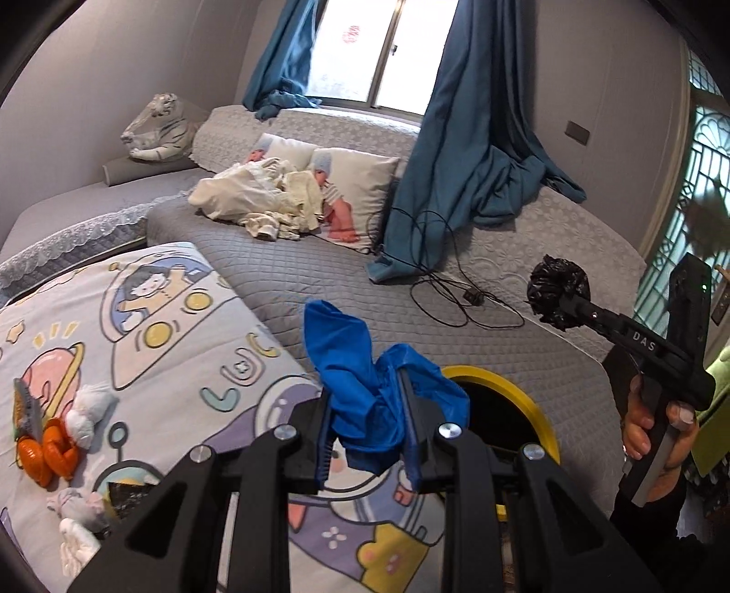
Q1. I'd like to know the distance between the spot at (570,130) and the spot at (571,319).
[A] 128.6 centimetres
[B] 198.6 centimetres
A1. A

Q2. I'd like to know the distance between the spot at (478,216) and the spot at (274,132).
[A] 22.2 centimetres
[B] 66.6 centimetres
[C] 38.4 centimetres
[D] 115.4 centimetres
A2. D

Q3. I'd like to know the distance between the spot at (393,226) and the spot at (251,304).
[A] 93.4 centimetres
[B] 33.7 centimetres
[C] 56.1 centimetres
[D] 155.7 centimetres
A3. C

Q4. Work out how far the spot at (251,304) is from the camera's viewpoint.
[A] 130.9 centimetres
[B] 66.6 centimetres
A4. B

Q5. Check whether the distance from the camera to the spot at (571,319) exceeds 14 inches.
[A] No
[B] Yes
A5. A

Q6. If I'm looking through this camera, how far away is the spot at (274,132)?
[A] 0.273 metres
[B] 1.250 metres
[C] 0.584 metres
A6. B

